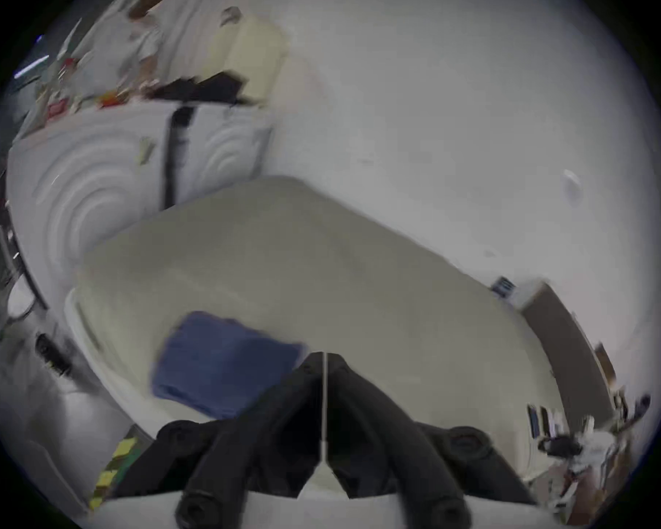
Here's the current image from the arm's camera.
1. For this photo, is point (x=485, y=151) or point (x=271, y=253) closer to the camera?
point (x=271, y=253)
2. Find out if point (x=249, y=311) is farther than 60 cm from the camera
no
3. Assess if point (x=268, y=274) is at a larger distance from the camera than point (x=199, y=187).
no
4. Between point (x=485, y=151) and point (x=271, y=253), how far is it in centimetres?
120.7 cm
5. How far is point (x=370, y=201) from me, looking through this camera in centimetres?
114.9 cm
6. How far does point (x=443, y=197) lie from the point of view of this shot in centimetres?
102.2 cm
